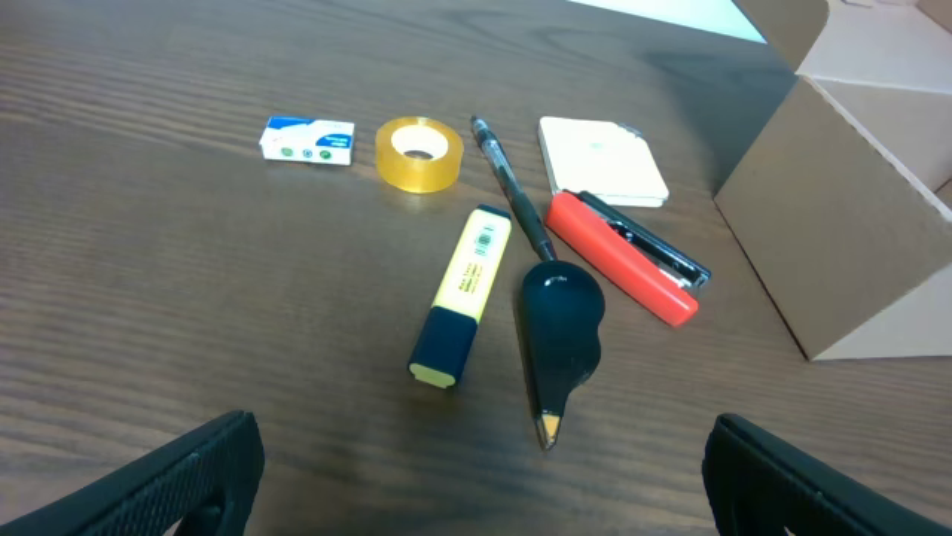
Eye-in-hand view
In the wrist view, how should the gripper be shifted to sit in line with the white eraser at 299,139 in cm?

left by 10.9, then up by 1.4

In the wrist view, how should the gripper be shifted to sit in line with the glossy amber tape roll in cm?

left by 3.9, then up by 0.8

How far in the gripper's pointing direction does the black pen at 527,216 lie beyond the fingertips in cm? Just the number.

20.9

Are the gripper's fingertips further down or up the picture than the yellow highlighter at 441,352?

down

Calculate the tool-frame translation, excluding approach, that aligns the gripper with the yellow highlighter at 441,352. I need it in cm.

left by 1.7, then down by 5.8

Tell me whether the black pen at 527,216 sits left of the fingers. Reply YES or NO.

NO

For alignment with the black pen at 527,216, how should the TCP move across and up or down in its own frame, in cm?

right by 2.9, then down by 2.9

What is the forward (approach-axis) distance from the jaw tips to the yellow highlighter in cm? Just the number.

10.9

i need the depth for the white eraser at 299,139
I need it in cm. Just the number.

29.3

